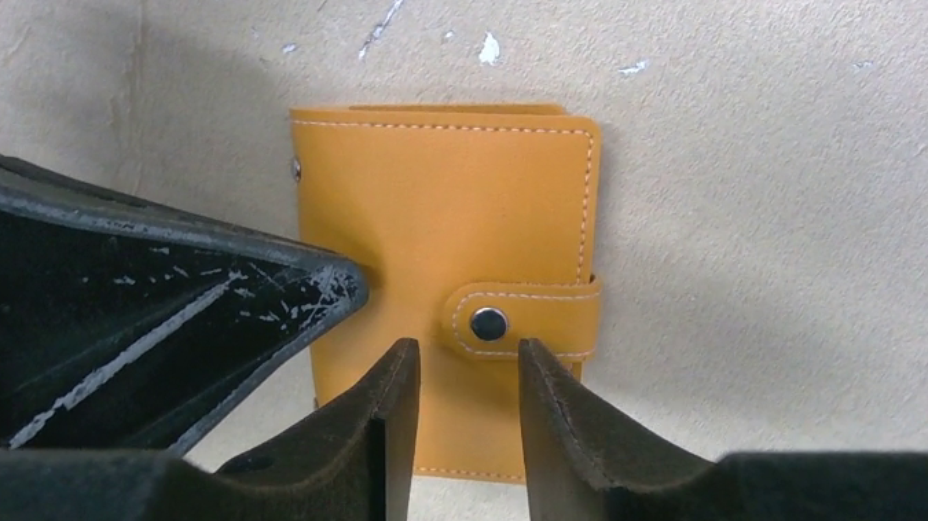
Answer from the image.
The camera is separated from the wallet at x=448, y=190 by 15 centimeters.
